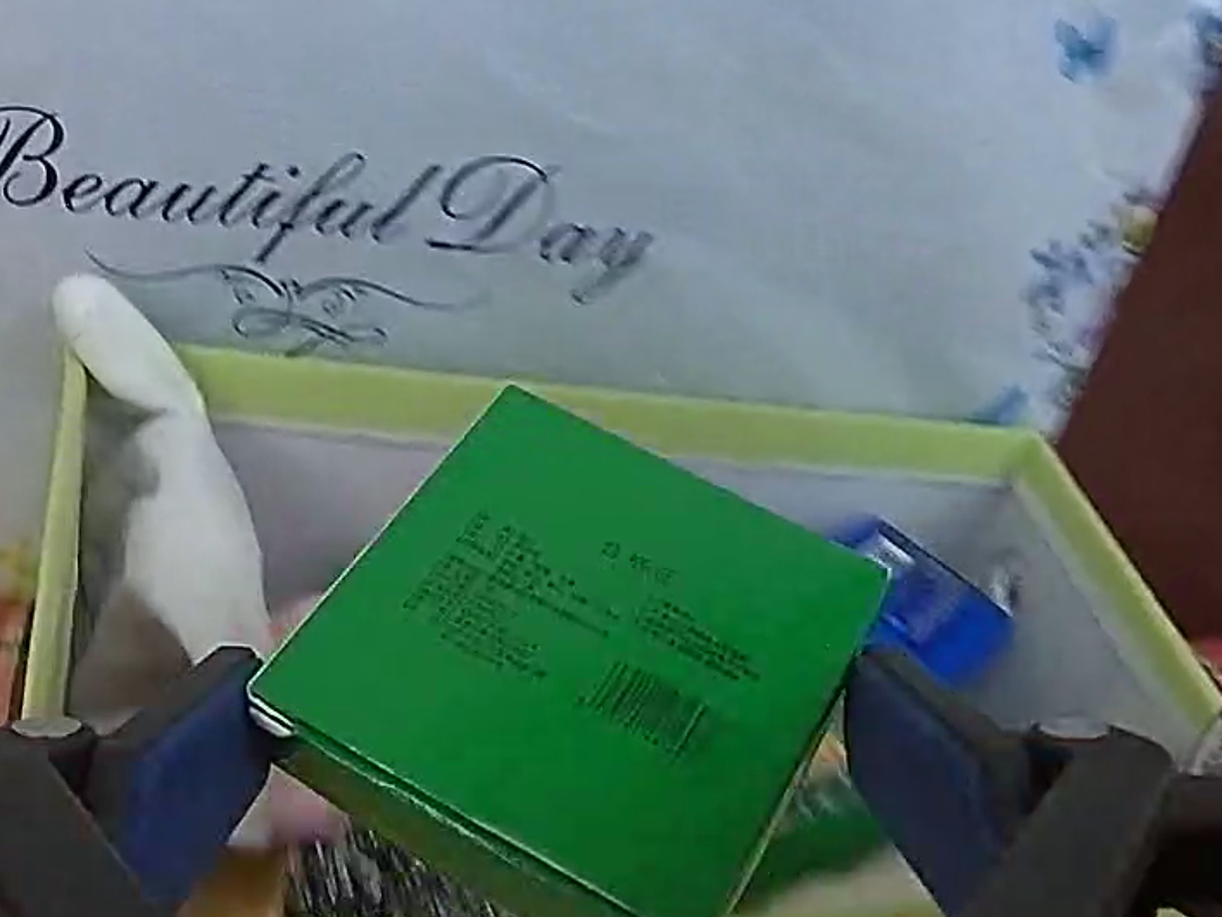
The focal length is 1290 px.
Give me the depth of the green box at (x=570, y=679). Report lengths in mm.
About 145 mm from the camera.
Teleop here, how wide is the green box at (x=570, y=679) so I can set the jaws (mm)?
About 58 mm across.
